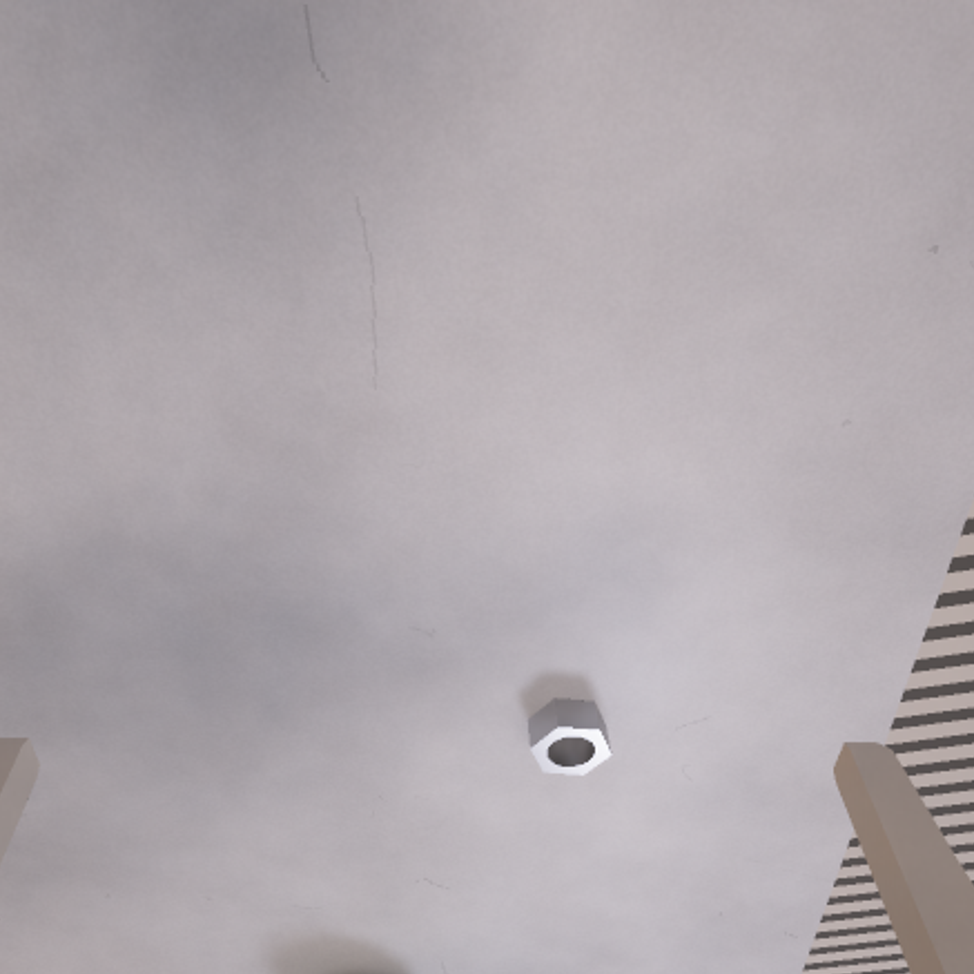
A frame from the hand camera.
### Tell me whether point column 602, row 237 or the nut @ column 571, row 750 is closer to the end effector's fingertips.
point column 602, row 237

### Need to know: does aligning with point column 163, row 310 require a leftward move of the jaws? Return a boolean.
true

### Along the gripper's pointing direction, how far is the fingertip plane from point column 163, row 310? Report lengths in inches.
roughly 2.7in

